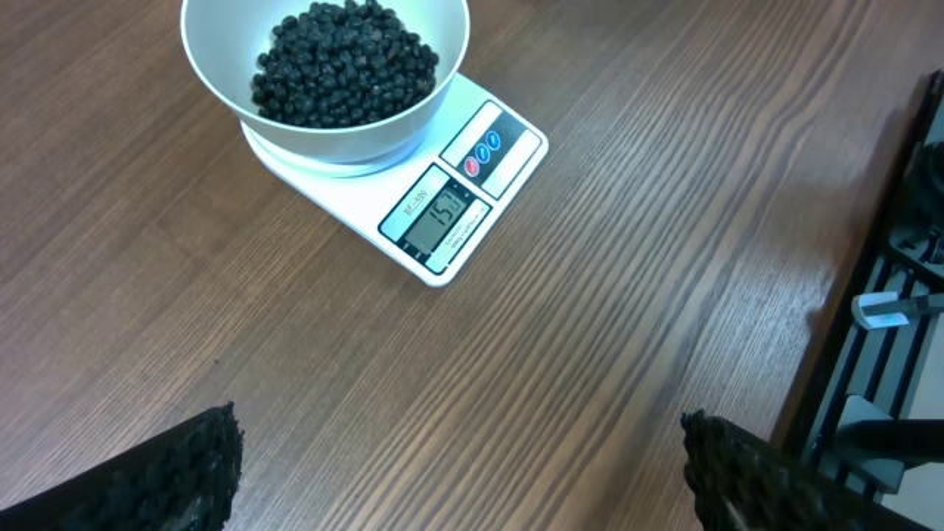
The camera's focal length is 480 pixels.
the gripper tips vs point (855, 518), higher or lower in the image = higher
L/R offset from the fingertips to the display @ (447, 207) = 0.019 m to the left
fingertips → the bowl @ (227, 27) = 0.323 m
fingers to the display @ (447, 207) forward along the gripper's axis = 0.256 m
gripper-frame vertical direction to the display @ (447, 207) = down
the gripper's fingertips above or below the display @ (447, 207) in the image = below
